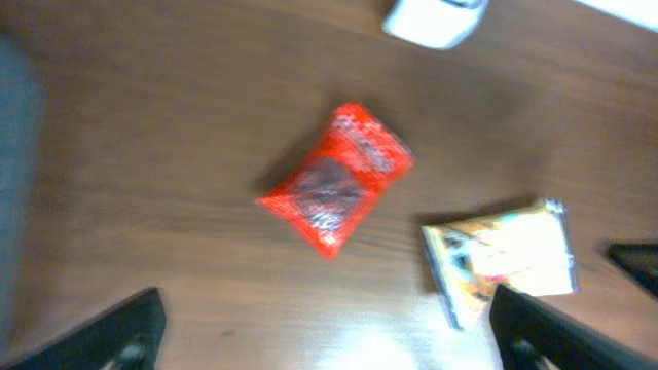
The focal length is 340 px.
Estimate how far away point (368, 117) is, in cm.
40.7
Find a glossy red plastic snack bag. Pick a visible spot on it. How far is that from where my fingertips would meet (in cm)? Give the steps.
Where the fingertips would meet: at (326, 303), depth ≈ 9.5 cm
Glossy red plastic snack bag: at (360, 158), depth ≈ 40.0 cm
Ahead = object depth - fingertip depth = 40.0 - 9.5 = 30.5 cm
Right of the fingertips ≈ 3.7 cm
Down from the fingertips ≈ -6.6 cm
Straight-line distance = sqrt(ahead^2 + right^2 + down^2) = sqrt(30.5^2 + 3.7^2 + (-6.6)^2) = 31.4 cm
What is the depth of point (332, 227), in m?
0.395
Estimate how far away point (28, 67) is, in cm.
33.5
